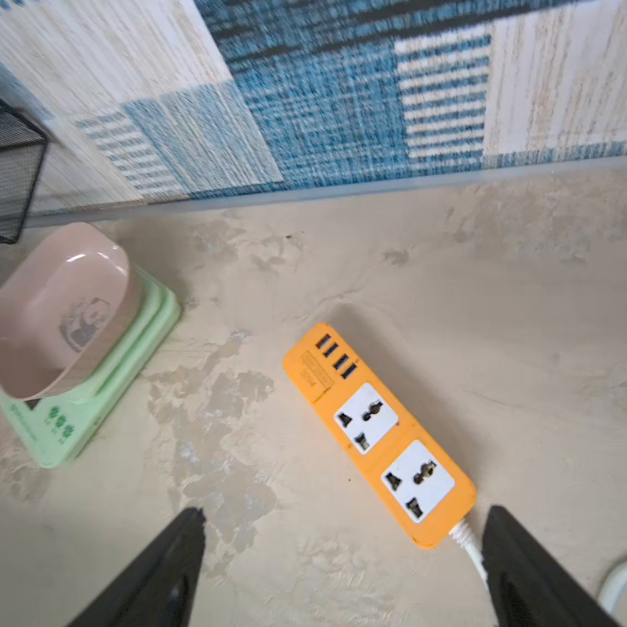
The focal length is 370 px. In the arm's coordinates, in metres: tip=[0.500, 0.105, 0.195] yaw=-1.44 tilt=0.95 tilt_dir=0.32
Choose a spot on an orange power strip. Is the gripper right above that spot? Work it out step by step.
Orange power strip: at (424, 487)
Where the gripper would land: (409, 528)
Offset right in the picture: about 0.011 m
Offset up in the picture: about 0.021 m
Picture right, in the arm's axes = (cos(yaw), sin(yaw)) = (cos(-1.44), sin(-1.44)) = (0.130, -0.991)
Picture up, in the arm's axes = (-sin(yaw), cos(yaw)) = (0.991, 0.130)
Move = offset right * picture right + offset up * picture up = 0.011 * (0.130, -0.991) + 0.021 * (0.991, 0.130) = (0.022, -0.008) m
New position = tip + move = (0.500, 0.105) + (0.022, -0.008) = (0.522, 0.097) m
Length of the move = sqrt(0.022^2 + (-0.008)^2) = 0.023 m
Lined up (within 0.02 m)? 0.023 >= 0.02, so no
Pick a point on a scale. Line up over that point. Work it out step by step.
Scale: at (57, 424)
Where the gripper would land: (409, 528)
Offset right in the picture: about -0.322 m
Offset up in the picture: about 0.077 m
Picture right, in the arm's axes = (cos(yaw), sin(yaw)) = (cos(-1.44), sin(-1.44)) = (0.130, -0.991)
Picture up, in the arm's axes = (-sin(yaw), cos(yaw)) = (0.991, 0.130)
Move = offset right * picture right + offset up * picture up = -0.322 * (0.130, -0.991) + 0.077 * (0.991, 0.130) = (0.034, 0.329) m
New position = tip + move = (0.500, 0.105) + (0.034, 0.329) = (0.534, 0.434) m
Length of the move = sqrt(0.034^2 + 0.329^2) = 0.331 m
Lined up before the move (within 0.02 m)? 0.331 >= 0.02, so no
